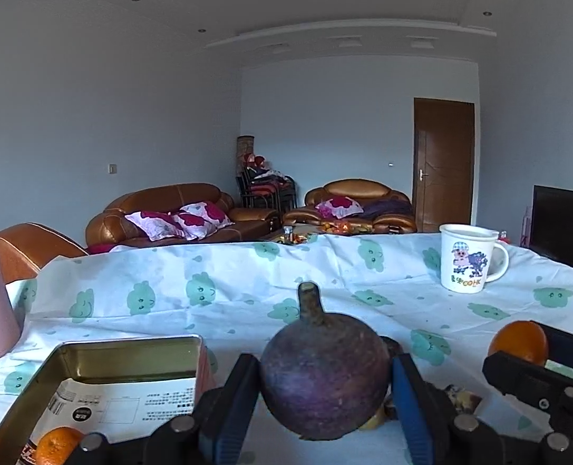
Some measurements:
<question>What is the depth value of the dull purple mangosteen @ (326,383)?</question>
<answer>9.1 cm</answer>
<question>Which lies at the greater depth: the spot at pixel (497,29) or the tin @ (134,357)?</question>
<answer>the spot at pixel (497,29)</answer>
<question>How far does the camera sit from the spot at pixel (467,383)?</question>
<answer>22.6 cm</answer>
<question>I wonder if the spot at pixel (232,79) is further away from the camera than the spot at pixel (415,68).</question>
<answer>yes</answer>
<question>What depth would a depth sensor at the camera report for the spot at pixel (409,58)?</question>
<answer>396.0 cm</answer>
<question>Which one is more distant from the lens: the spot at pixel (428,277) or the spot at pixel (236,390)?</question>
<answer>the spot at pixel (428,277)</answer>
